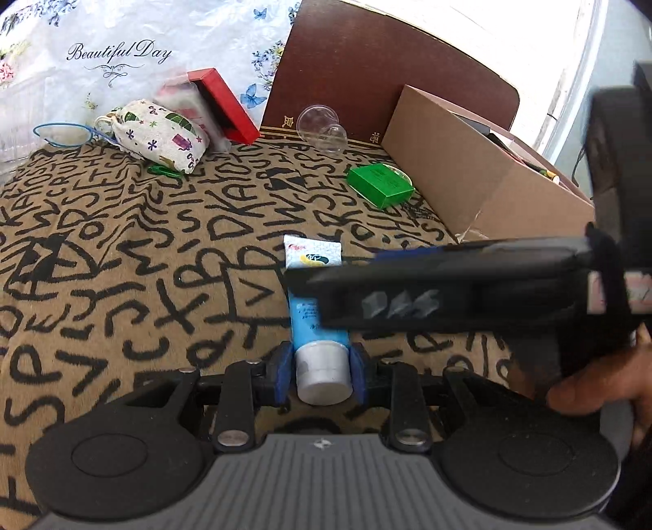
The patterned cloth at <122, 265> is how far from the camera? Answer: Measured from the camera, the patterned cloth at <122, 265> is 6.7 in away.
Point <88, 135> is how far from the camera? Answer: Measured from the camera, point <88, 135> is 11.6 in away.
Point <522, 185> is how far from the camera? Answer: Measured from the camera, point <522, 185> is 10.1 in away.
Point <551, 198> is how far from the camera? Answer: Measured from the camera, point <551, 198> is 11.0 in away.
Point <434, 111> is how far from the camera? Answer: Measured from the camera, point <434, 111> is 13.4 in away.
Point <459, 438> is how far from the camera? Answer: Measured from the camera, point <459, 438> is 2.2 in away.
